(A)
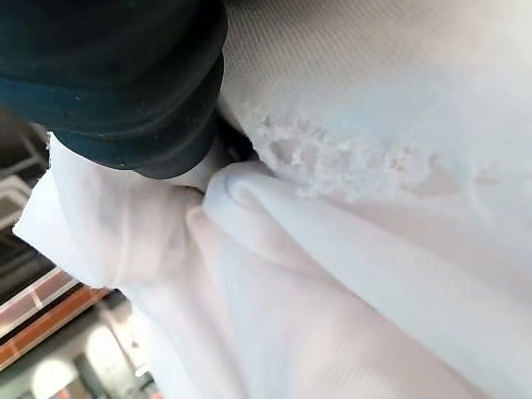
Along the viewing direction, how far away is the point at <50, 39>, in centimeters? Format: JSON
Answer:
{"answer_cm": 6}
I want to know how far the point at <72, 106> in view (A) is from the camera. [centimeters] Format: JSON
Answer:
{"answer_cm": 7}
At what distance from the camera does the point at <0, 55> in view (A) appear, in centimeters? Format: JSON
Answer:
{"answer_cm": 6}
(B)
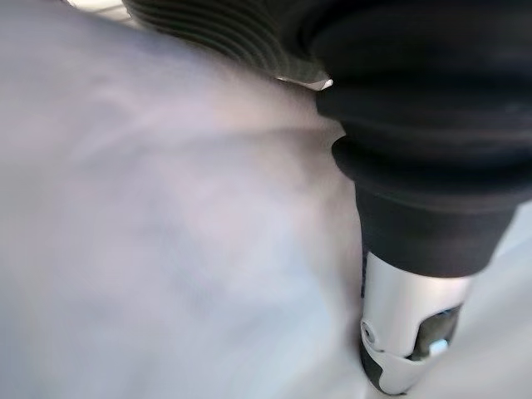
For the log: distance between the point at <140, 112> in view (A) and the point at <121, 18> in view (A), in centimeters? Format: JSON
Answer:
{"answer_cm": 2}
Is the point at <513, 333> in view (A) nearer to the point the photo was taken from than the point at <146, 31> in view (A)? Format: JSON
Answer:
{"answer": false}
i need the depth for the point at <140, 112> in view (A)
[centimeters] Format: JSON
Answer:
{"answer_cm": 7}
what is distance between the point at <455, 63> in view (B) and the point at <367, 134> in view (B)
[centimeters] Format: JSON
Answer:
{"answer_cm": 3}
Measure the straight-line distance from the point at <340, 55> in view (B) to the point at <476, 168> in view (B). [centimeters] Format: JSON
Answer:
{"answer_cm": 6}
